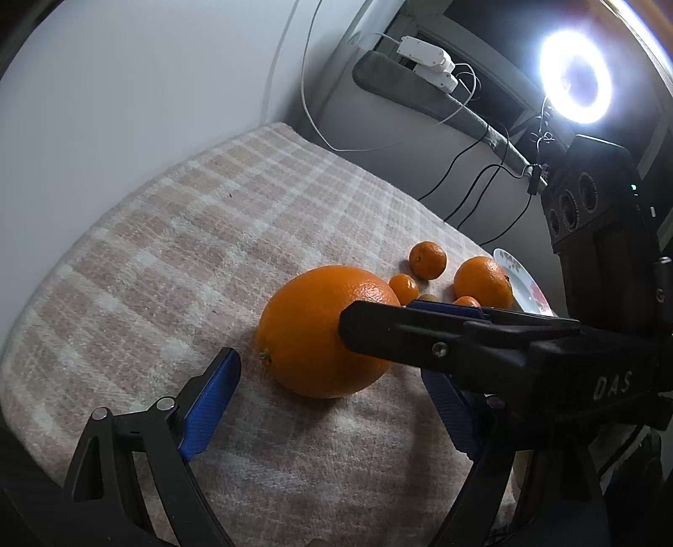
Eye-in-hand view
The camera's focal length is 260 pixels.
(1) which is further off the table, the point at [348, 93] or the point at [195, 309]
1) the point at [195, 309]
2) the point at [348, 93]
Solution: 2)
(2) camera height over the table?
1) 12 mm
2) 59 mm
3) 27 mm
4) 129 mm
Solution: 4)
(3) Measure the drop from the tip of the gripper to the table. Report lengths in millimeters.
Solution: 20 mm.
